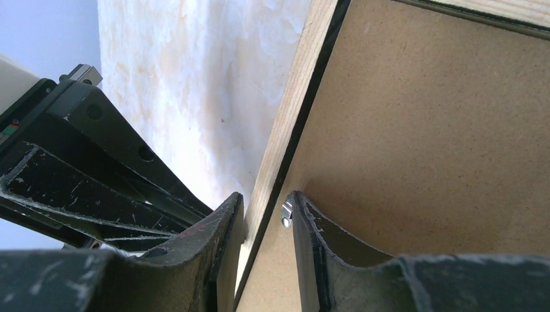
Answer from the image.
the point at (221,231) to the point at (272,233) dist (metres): 0.09
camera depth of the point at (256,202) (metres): 0.17
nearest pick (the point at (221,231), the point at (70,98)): point at (221,231)
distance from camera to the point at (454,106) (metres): 0.09
